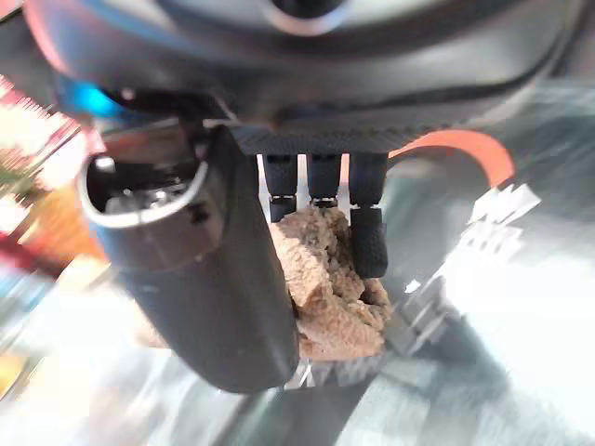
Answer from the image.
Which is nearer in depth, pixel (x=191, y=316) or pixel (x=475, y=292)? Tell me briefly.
Checking pixel (x=191, y=316) against pixel (x=475, y=292), the one with less depth is pixel (x=191, y=316).
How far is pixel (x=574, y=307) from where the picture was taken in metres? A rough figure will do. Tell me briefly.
The camera is separated from pixel (x=574, y=307) by 0.11 metres.
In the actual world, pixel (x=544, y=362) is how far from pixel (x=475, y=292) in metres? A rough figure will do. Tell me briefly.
Going straight from pixel (x=544, y=362) to pixel (x=475, y=292) covers 0.04 metres.
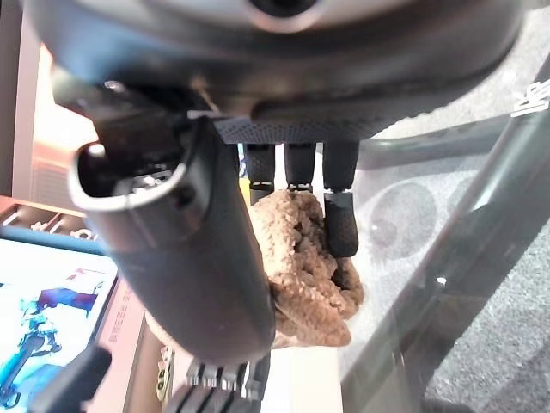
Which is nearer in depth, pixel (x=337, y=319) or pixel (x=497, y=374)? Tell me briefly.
Checking pixel (x=337, y=319) against pixel (x=497, y=374), the one with less depth is pixel (x=337, y=319).
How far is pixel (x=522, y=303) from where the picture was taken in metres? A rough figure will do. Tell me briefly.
The camera is separated from pixel (x=522, y=303) by 0.18 metres.
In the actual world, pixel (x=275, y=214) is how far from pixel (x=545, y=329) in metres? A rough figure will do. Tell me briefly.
Going straight from pixel (x=275, y=214) to pixel (x=545, y=329) covers 0.19 metres.
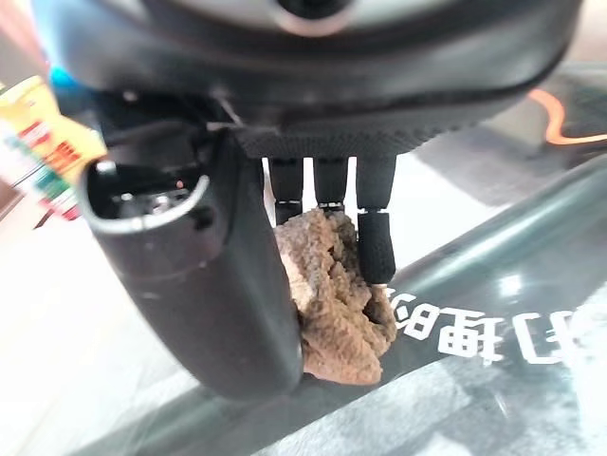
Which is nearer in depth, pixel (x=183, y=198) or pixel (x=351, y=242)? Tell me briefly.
Checking pixel (x=183, y=198) against pixel (x=351, y=242), the one with less depth is pixel (x=183, y=198).
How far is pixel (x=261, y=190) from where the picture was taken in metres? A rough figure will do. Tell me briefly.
The camera is separated from pixel (x=261, y=190) by 0.07 metres.
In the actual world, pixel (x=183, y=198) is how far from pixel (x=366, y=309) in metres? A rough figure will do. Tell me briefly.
Going straight from pixel (x=183, y=198) to pixel (x=366, y=309) covers 0.09 metres.
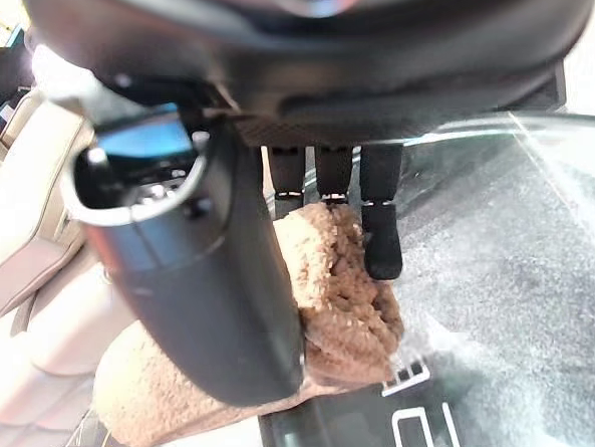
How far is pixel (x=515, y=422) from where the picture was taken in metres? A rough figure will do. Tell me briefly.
The camera is separated from pixel (x=515, y=422) by 0.10 metres.
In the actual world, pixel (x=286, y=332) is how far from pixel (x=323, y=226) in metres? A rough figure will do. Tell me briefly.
Going straight from pixel (x=286, y=332) to pixel (x=323, y=226) covers 0.05 metres.
